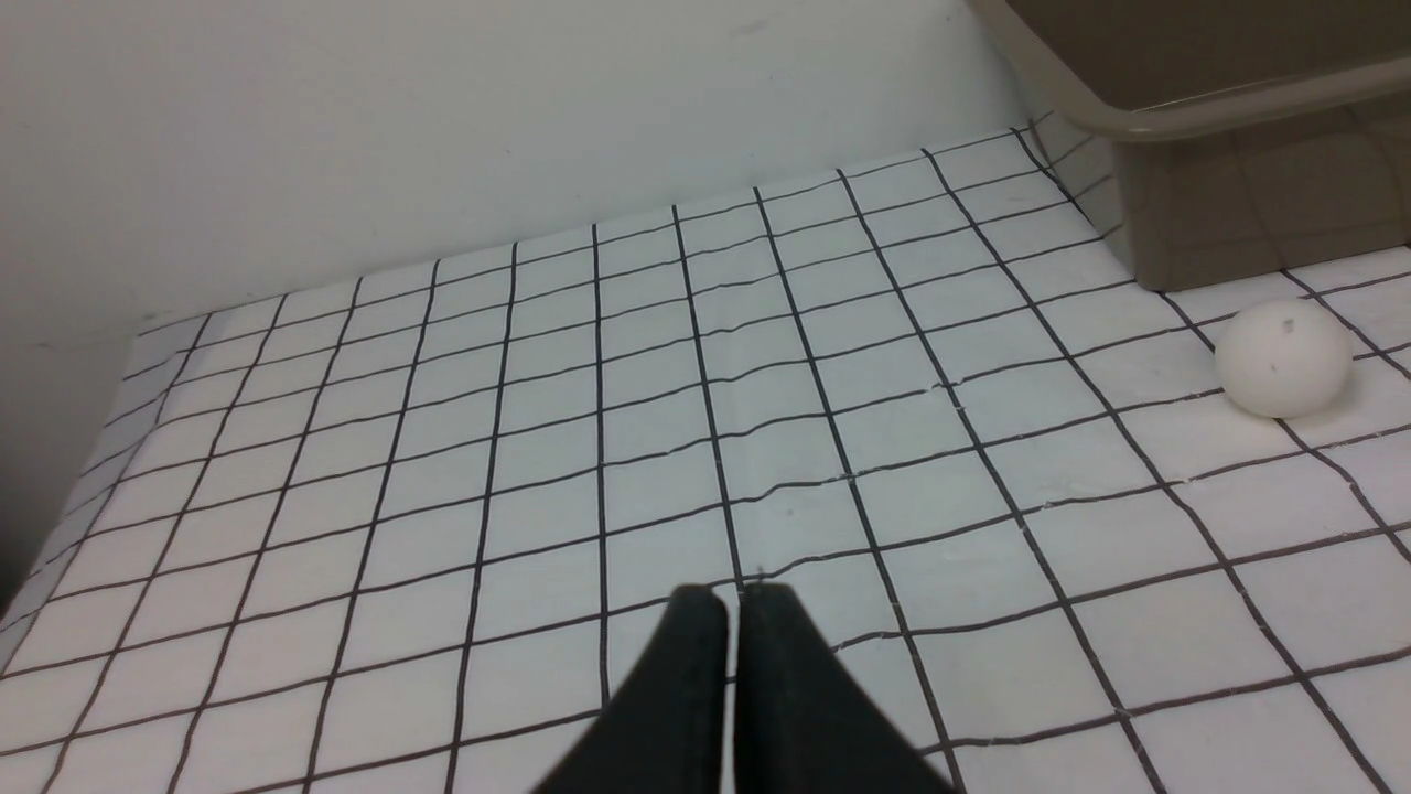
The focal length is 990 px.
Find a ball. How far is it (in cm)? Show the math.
Location: (1285, 343)
Opposite edges: (1283, 300), (1283, 417)
Size in the image = 417 - 300 = 117 px
Physical size ≈ 4.0 cm
Depth = focal length · physical size / size in the image = 990 · 4.0 / 117 = 33.8 cm
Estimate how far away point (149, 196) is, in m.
0.574
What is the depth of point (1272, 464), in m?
0.333
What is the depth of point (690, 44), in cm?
54.1
